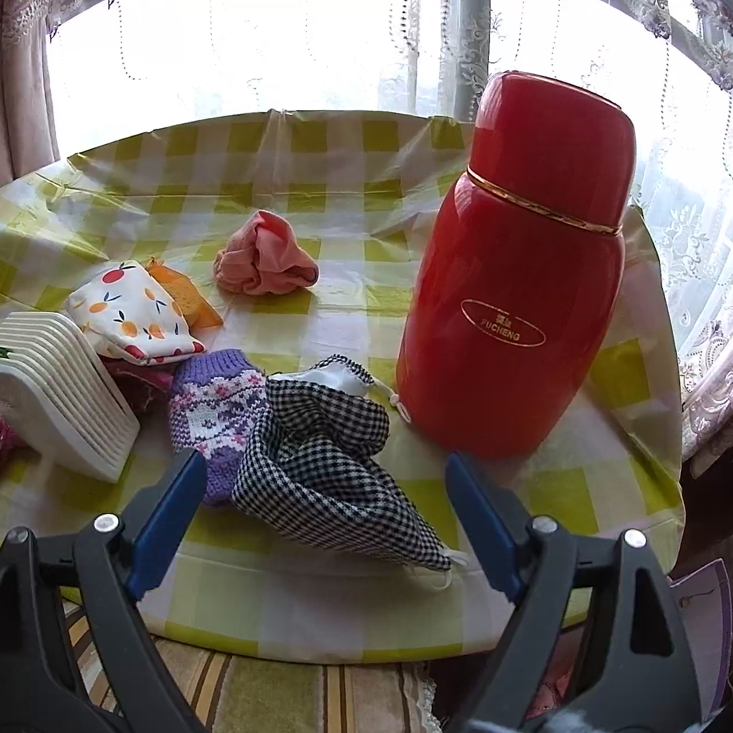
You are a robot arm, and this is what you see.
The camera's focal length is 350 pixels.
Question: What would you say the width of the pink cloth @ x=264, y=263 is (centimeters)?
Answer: About 8.3 centimeters

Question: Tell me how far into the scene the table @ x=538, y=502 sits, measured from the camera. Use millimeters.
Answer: About 192 millimeters

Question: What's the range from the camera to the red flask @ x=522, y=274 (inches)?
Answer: About 5.5 inches

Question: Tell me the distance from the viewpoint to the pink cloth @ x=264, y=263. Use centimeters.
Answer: About 31.9 centimeters

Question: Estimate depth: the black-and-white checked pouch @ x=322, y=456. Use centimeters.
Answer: About 15.4 centimeters

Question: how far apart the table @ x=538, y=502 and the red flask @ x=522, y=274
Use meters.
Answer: About 0.157 meters

